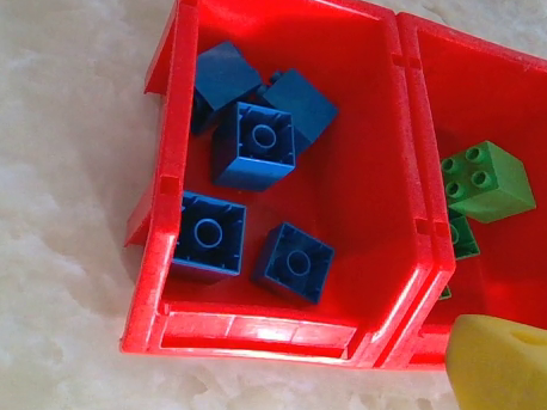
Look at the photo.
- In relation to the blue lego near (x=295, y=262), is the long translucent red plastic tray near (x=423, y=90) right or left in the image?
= right
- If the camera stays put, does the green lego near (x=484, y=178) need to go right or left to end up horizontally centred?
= left
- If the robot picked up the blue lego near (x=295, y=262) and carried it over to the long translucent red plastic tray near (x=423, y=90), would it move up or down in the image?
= up
